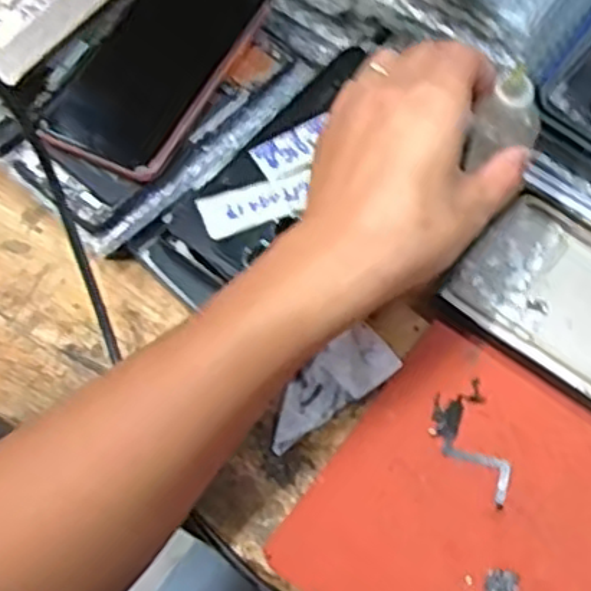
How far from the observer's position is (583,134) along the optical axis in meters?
0.475

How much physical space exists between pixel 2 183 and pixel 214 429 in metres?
0.244

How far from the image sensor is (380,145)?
376 mm

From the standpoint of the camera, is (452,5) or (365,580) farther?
(452,5)

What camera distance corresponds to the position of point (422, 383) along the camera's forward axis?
43.3 centimetres

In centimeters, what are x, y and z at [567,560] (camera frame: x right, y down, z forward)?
(13.7, 13.4, 37.7)

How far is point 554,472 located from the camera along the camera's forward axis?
1.317 ft

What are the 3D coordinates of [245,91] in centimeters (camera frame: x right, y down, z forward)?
(-2.5, -11.7, 51.2)

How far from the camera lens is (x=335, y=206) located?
14.93 inches

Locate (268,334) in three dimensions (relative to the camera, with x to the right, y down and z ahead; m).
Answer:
(-0.010, 0.018, 0.358)

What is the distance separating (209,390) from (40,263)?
188 millimetres

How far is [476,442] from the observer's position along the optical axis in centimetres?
41.5

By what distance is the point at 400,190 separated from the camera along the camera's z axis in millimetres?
365

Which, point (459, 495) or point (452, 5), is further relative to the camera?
point (452, 5)

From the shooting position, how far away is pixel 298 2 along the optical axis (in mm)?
539

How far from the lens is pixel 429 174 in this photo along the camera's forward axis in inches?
14.40

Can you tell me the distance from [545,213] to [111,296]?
25.8 cm

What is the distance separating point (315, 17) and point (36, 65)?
0.163 m

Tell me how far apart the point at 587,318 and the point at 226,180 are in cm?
21.6

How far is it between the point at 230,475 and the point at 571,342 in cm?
20.1
